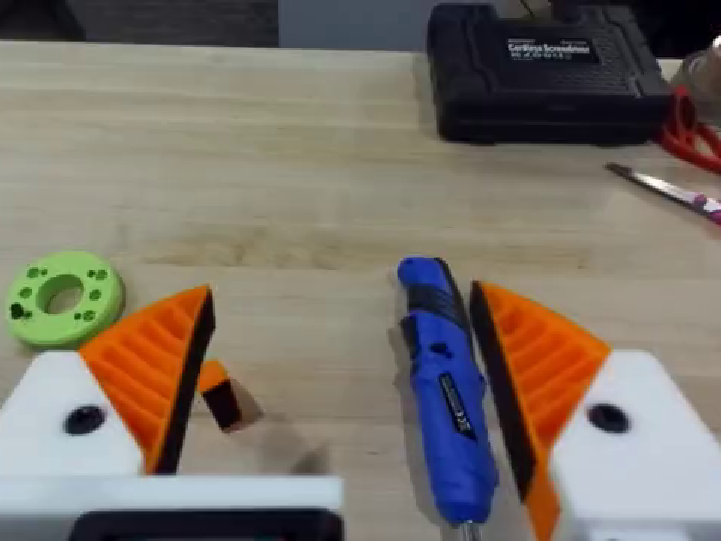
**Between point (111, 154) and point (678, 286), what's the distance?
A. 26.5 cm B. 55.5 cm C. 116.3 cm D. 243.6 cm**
B

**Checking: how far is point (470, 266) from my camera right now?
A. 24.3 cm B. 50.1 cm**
B

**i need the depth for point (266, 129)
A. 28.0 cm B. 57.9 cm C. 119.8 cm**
B

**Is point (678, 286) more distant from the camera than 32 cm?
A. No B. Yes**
B

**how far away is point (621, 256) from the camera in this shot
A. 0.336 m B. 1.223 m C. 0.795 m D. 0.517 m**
D

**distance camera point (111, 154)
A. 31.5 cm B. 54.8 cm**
B

